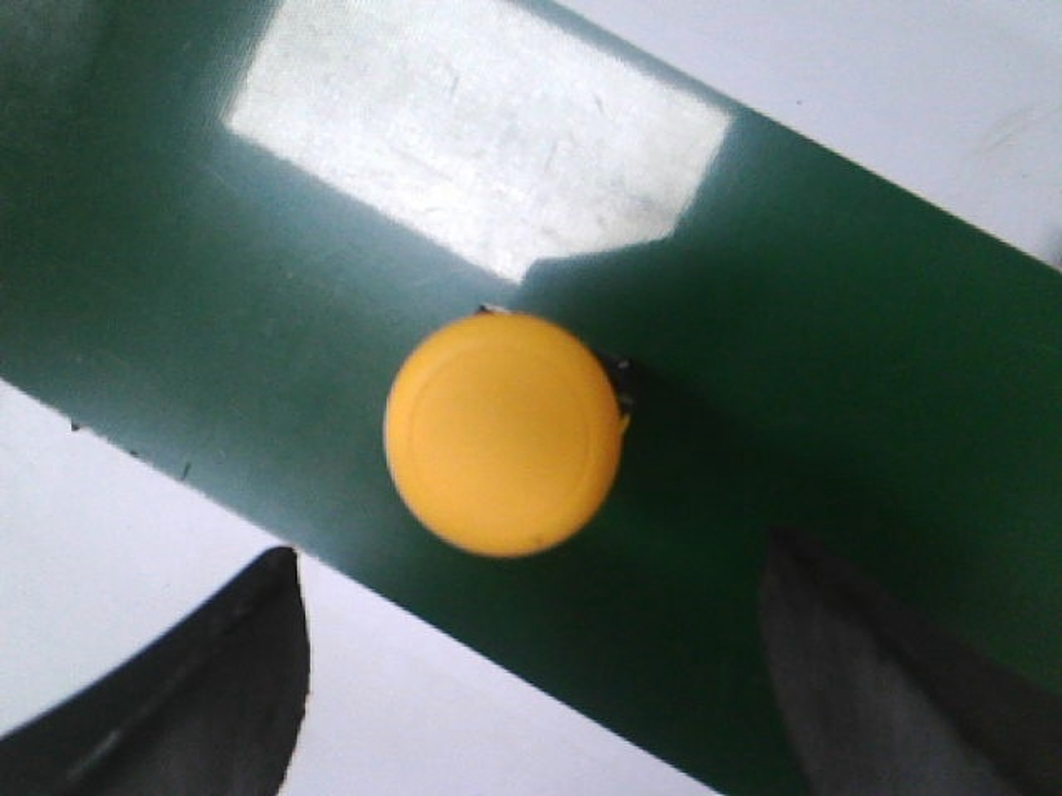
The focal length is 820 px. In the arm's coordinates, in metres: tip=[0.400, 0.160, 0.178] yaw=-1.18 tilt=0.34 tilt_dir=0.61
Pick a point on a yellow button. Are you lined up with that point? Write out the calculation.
Yellow button: at (503, 423)
Spot straight below the gripper: (570, 498)
Error right in the image ≈ -0.006 m
Error up in the image ≈ 0.025 m
Image right, in the arm's axes = (cos(yaw), sin(yaw)) = (cos(-1.18), sin(-1.18)) = (0.381, -0.925)
Image up, in the arm's axes = (-sin(yaw), cos(yaw)) = (0.925, 0.381)
Move = error right · image right + error up · image up = -0.006 · (0.381, -0.925) + 0.025 · (0.925, 0.381) = (0.021, 0.015) m
Target = tip + move = (0.400, 0.160) + (0.021, 0.015) = (0.421, 0.175) m
Distance to move = √(0.021² + 0.015²) = 0.026 m
Lined up (within 0.02 m)? 0.026 ≥ 0.02, so no
